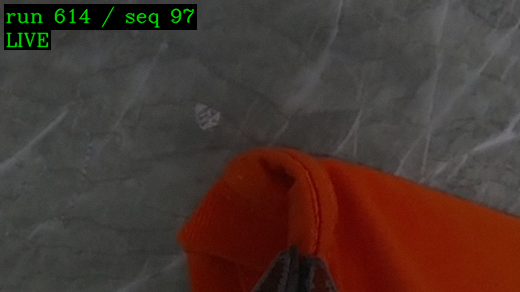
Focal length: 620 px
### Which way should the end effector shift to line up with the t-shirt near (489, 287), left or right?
right

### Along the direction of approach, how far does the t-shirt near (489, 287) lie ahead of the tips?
25 mm

